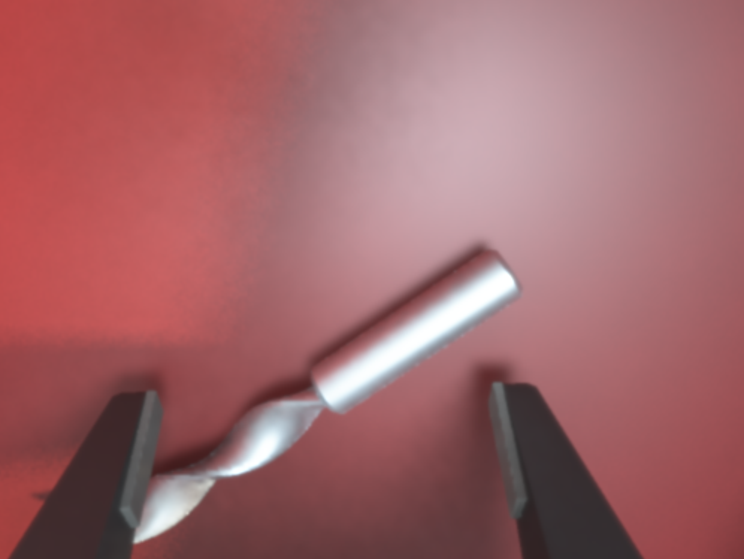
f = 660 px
how far till the fingertips are even with the bin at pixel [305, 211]
No need to be exact. around 22 millimeters
So if I just push forward from here, do I pass within 20 millimeters of pixel [324, 97]? no
How far to go forward till I'm level with pixel [324, 97]? No need to be exact. around 32 millimeters
Can you tell me the distance from the gripper's fingers to the drill bit? No need to be exact. around 6 millimeters
What's the approach distance from the fingertips to pixel [289, 3]? No need to be exact. around 39 millimeters
